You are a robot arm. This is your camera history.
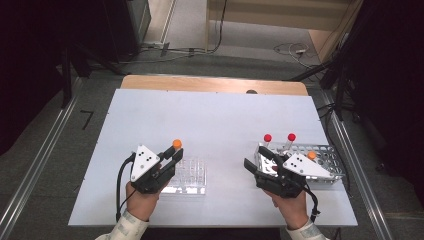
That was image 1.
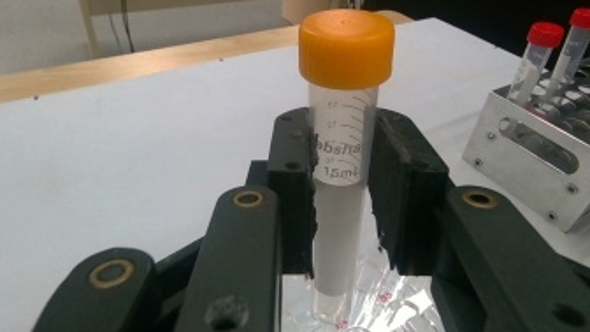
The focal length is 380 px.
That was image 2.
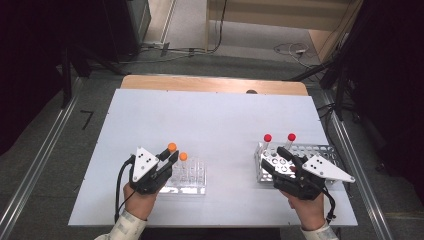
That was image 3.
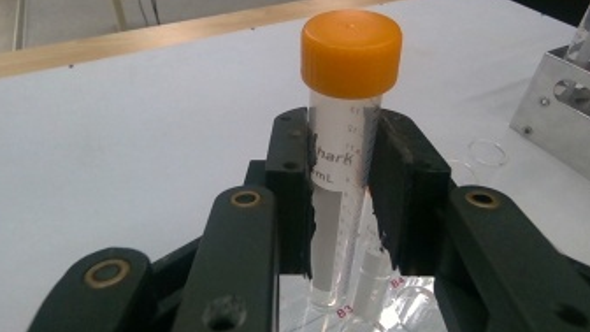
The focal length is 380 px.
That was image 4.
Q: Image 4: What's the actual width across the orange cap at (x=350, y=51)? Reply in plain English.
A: To grasp the orange cap at (x=350, y=51), the gripper must open about 0.02 m.
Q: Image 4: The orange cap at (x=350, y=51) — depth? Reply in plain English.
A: The estimated depth of the orange cap at (x=350, y=51) from the camera is 0.07 m.
